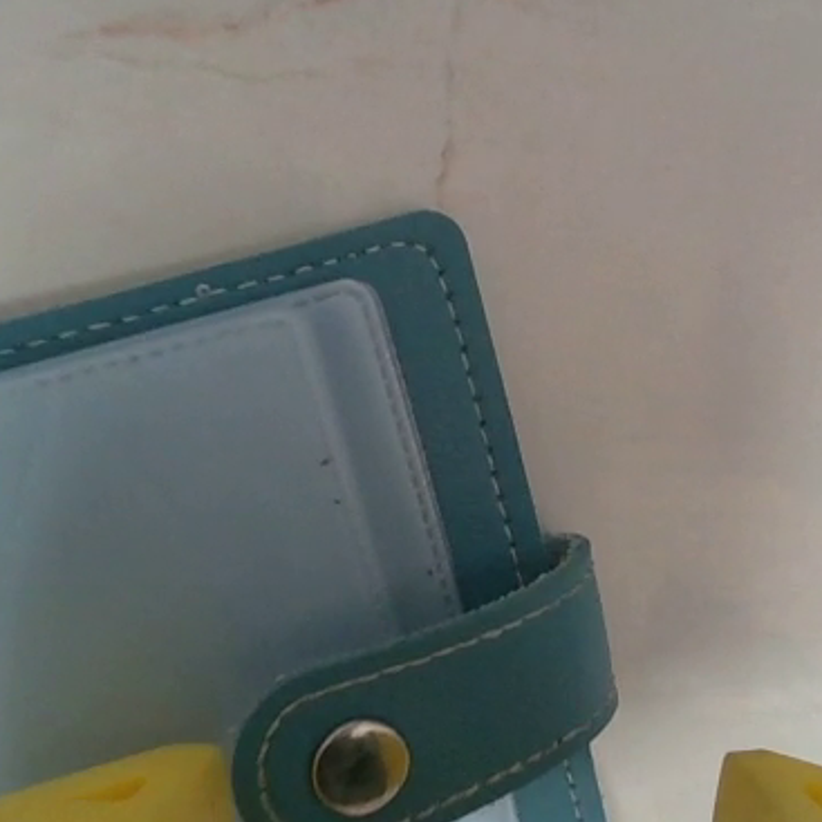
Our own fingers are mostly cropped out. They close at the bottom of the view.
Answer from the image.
1. how to center the jaws on the card holder @ 216,500? left or right, up or down, how much
Report lengths in centimeters. Roughly is fine.
Left: 3 centimetres, up: 3 centimetres
2. Is the metal snap @ 361,762 left or right of the robot hand?
Left
3. In this picture, how far from the camera is the card holder @ 216,500, in centimeters? Roughly is fine.
About 10 centimetres
